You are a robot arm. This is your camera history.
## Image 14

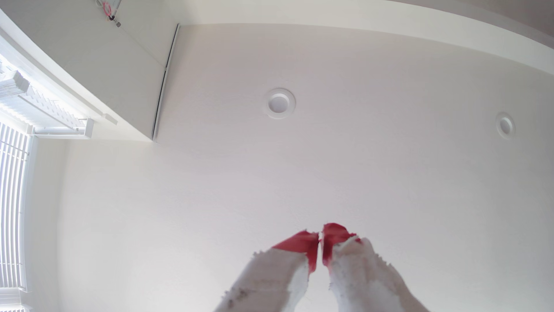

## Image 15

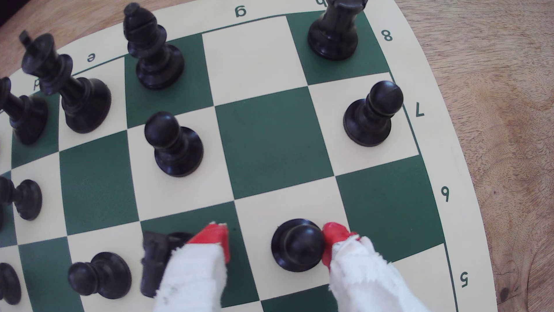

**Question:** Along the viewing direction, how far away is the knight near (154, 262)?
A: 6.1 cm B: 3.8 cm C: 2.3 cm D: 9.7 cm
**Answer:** D

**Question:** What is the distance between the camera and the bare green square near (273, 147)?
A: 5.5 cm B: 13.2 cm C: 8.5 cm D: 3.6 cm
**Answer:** B

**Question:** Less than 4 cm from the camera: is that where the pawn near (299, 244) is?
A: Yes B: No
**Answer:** B

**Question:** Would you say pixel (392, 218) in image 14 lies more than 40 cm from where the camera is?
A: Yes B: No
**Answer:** A

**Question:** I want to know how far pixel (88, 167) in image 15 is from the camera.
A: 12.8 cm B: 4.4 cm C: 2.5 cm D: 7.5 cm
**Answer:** A

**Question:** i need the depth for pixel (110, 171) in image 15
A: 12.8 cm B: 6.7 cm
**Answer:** A

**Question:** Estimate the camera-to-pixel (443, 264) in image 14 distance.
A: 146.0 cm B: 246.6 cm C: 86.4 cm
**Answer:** C

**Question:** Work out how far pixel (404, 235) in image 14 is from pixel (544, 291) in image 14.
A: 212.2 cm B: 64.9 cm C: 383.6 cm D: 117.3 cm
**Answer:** B

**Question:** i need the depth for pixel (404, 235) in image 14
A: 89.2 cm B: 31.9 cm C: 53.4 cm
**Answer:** A

